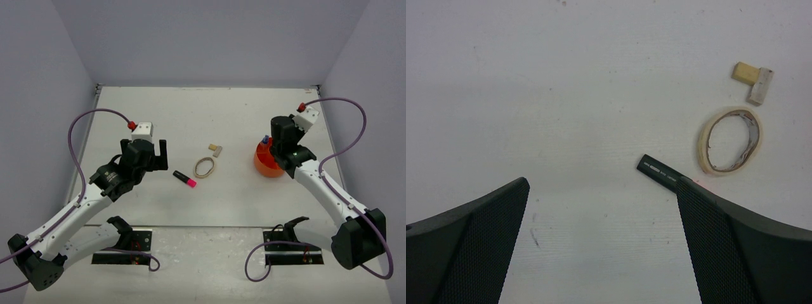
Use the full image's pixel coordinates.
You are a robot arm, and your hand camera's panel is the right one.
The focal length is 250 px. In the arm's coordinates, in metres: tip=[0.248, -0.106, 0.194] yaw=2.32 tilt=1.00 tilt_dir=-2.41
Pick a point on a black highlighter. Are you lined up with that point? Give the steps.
Black highlighter: pixel (662, 174)
Spot straight below the gripper: (601, 193)
Error right in the picture ~ 0.080 m
Error up in the picture ~ 0.026 m
Picture right, in the arm's axes = (cos(yaw), sin(yaw)) = (cos(2.32), sin(2.32)) = (-0.681, 0.732)
Picture up, in the arm's axes = (-sin(yaw), cos(yaw)) = (-0.732, -0.681)
Move = error right * picture right + error up * picture up = 0.080 * (-0.681, 0.732) + 0.026 * (-0.732, -0.681) = (-0.074, 0.041) m
New position = tip + move = (0.248, -0.106) + (-0.074, 0.041) = (0.174, -0.065) m
Distance to move = sqrt((-0.074)**2 + 0.041**2) = 0.085 m
Lined up (within 0.02 m)? 0.085 >= 0.02, so no
